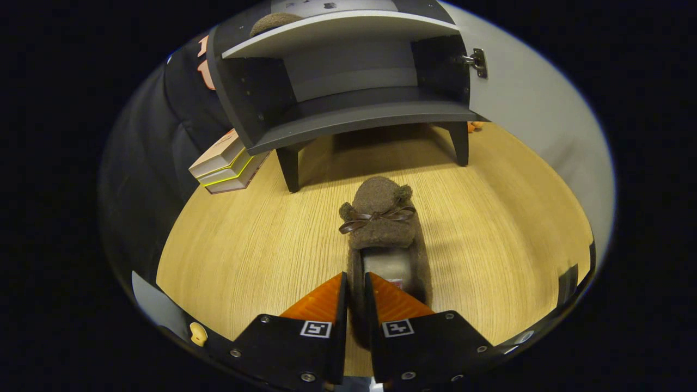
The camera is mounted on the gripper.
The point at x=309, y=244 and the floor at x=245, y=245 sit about 12.6 centimeters from each other.
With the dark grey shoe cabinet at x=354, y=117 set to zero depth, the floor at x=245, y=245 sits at 4.8 centimeters.
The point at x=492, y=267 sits 15.2 centimeters from the camera.
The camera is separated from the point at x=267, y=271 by 21.5 centimeters.
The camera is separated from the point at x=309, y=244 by 23.5 centimeters.
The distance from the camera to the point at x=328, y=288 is 11.7 centimeters.
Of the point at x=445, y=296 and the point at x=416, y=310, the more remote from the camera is the point at x=445, y=296.
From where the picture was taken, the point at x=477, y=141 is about 32.2 centimeters away.
